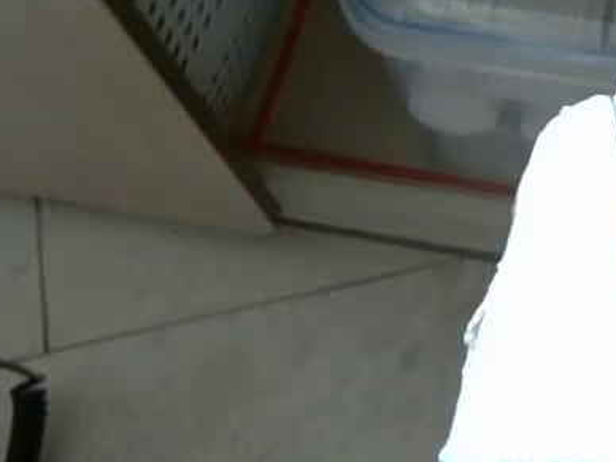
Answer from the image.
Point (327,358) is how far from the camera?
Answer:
Roughly 769 mm.
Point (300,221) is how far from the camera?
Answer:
Roughly 748 mm.
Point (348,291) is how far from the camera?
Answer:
Roughly 780 mm.
